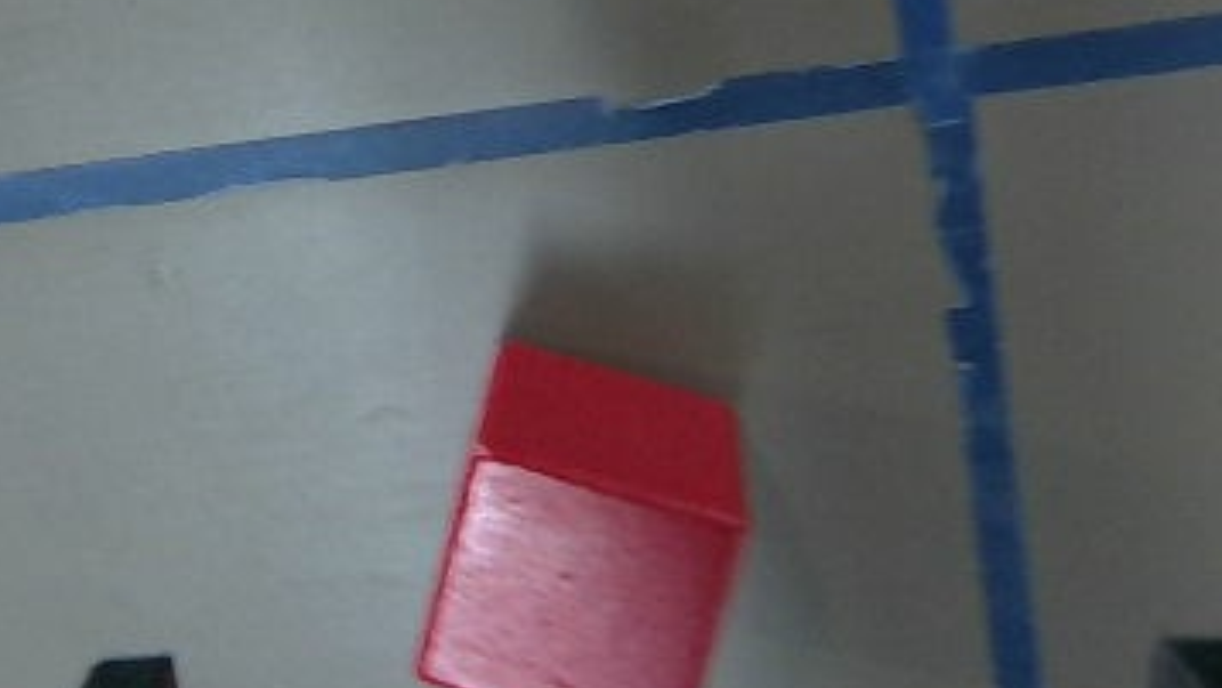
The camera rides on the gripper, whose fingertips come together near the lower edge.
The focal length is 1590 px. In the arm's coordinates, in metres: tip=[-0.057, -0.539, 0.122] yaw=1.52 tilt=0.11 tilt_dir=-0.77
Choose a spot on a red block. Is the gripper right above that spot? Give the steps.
Red block: at (600, 521)
Where the gripper would land: (656, 293)
Error right in the picture ≈ -0.009 m
Error up in the picture ≈ -0.024 m
Picture right, in the arm's axes = (cos(yaw), sin(yaw)) = (cos(1.52), sin(1.52)) = (0.051, 0.999)
Picture up, in the arm's axes = (-sin(yaw), cos(yaw)) = (-0.999, 0.051)
Move = error right × picture right + error up × picture up = -0.009 × (0.051, 0.999) + (-0.024) × (-0.999, 0.051) = (0.024, -0.010) m
New position = tip + move = (-0.057, -0.539) + (0.024, -0.010) = (-0.033, -0.549) m
Distance to move = √(0.024² + (-0.010)²) = 0.026 m
Lined up (within 0.02 m)? 0.026 ≥ 0.02, so no
